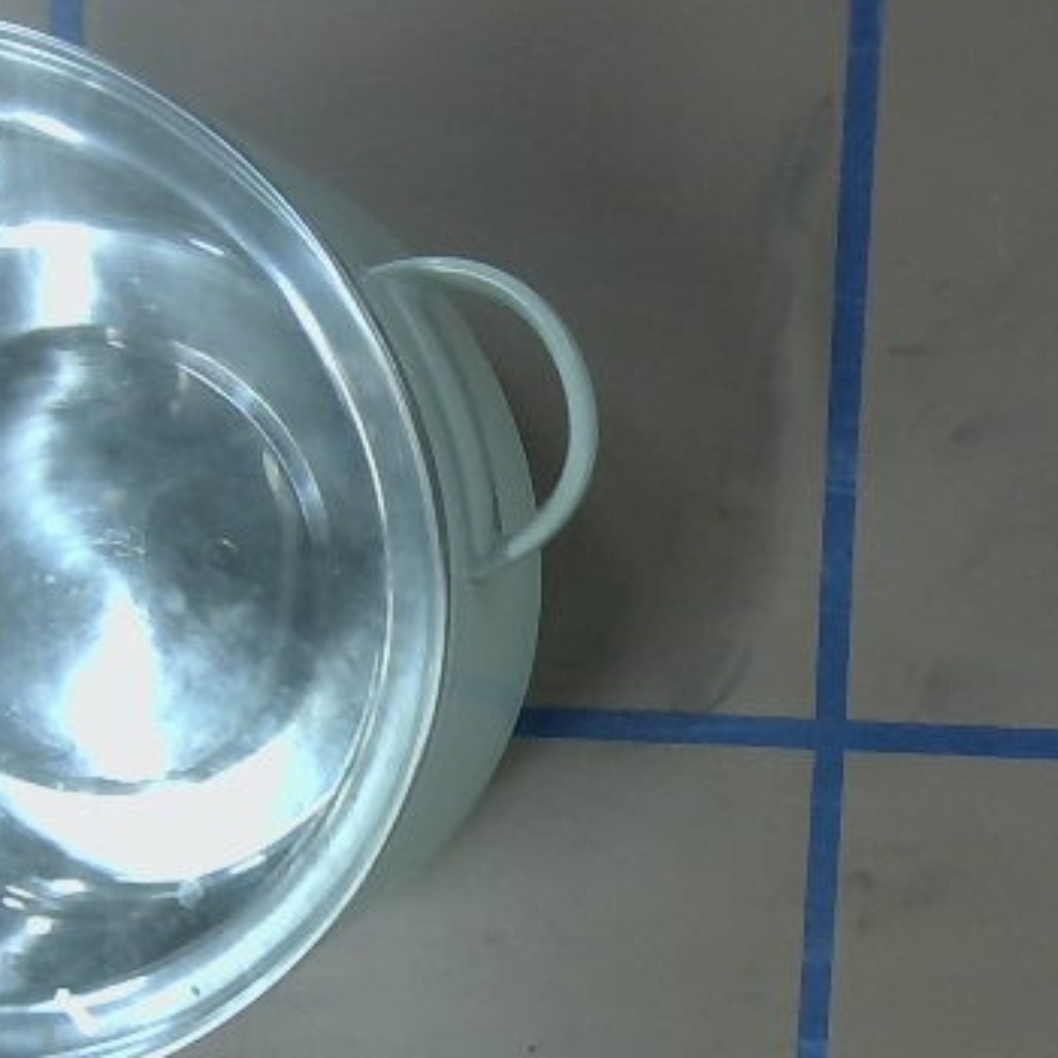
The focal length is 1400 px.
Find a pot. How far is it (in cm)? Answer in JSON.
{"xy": [146, 530], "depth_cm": 39.6}
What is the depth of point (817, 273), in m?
0.428
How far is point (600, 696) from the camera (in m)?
0.448
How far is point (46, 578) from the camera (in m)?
0.390
